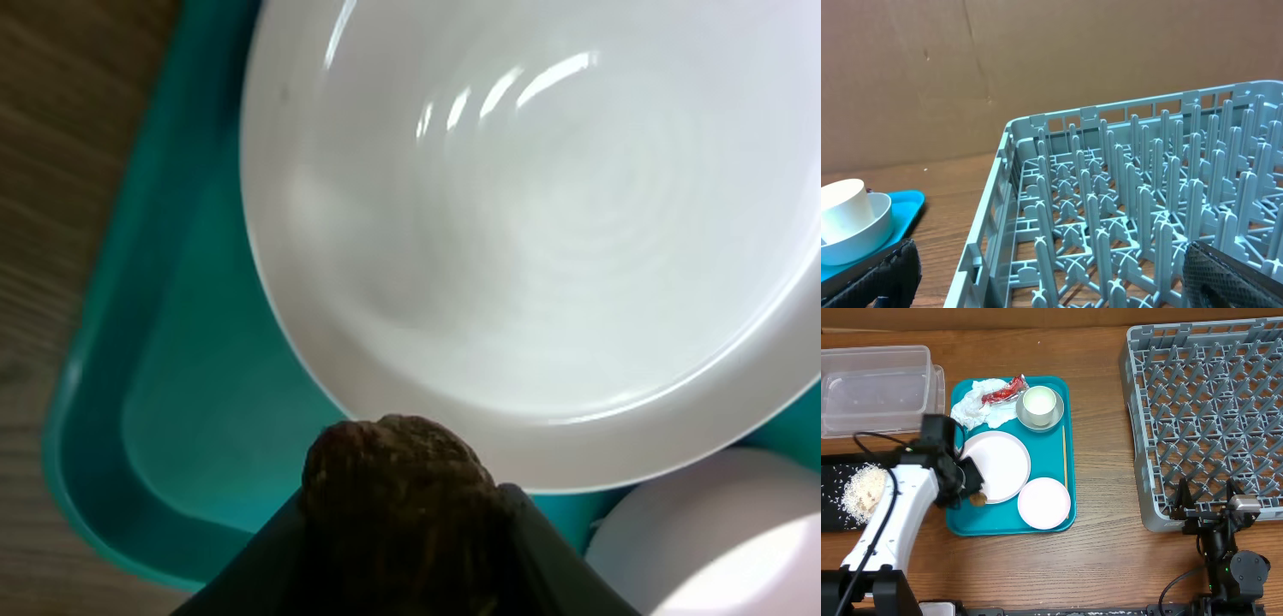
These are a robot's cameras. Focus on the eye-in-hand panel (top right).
### The cup at x=834, y=206 is how far from the camera?
approx. 13.6 inches

### so is the cup at x=834, y=206 left of the tool tip or what
(Y/N)
Y

